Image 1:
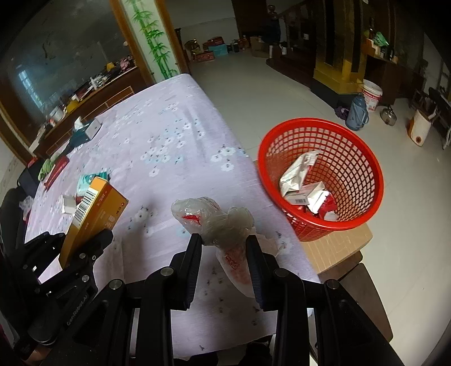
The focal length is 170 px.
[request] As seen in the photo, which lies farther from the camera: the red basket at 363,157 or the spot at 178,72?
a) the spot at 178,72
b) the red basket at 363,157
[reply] a
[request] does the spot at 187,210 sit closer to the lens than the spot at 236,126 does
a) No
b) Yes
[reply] b
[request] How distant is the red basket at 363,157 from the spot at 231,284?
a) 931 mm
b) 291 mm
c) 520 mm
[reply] b
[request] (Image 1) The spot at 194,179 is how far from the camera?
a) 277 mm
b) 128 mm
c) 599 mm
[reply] a
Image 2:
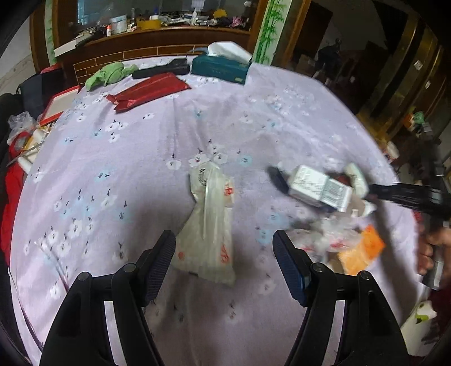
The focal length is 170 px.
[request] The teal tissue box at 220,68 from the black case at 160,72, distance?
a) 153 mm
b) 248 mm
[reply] a
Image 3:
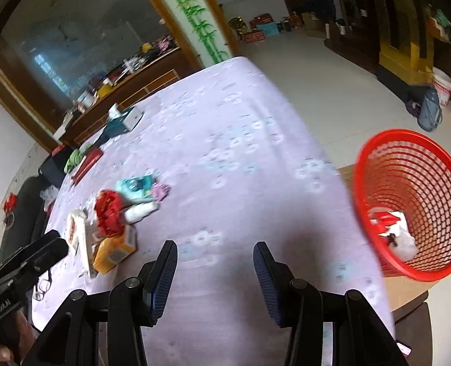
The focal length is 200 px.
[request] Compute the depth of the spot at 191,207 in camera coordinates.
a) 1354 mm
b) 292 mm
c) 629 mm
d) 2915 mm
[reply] b
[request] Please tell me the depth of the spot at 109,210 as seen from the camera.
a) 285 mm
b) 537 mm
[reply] a
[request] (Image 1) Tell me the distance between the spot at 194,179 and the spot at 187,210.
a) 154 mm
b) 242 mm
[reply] a
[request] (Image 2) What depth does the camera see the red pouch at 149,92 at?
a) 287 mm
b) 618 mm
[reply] a
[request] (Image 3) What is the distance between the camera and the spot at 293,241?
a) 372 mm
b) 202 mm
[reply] b
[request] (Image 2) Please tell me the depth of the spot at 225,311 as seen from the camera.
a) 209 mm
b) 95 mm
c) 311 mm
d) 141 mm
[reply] d
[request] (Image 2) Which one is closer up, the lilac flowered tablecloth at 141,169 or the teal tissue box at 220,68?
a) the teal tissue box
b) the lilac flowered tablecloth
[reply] b
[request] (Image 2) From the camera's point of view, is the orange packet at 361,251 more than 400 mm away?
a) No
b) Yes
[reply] a
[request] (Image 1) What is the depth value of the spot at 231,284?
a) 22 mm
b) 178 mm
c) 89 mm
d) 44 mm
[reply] b
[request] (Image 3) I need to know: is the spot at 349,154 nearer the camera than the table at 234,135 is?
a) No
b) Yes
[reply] a
